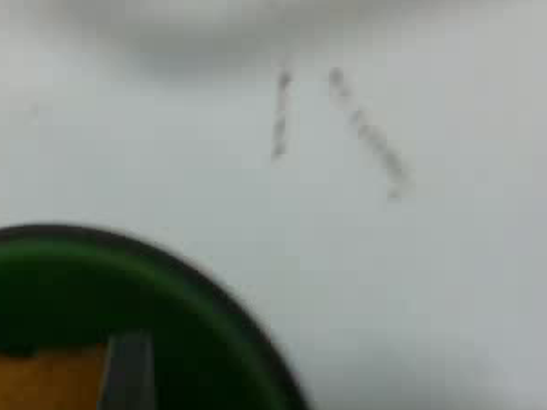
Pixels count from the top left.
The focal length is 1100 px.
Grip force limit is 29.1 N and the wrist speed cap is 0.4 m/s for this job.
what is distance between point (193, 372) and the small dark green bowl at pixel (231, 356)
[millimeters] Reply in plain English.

About 9 mm.

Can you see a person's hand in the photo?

No, there is no person's hand in view.

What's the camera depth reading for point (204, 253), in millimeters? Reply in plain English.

I'd estimate 268 mm.

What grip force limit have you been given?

The grip force limit is 29.1 N.

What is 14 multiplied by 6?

14 multiplied by 6 is 84.

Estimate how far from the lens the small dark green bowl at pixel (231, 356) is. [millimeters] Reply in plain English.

I'd estimate 223 mm.

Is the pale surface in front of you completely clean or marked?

It is marked with two short, dark, broken streaks.

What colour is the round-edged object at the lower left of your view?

It is dark green with a blackish rim.

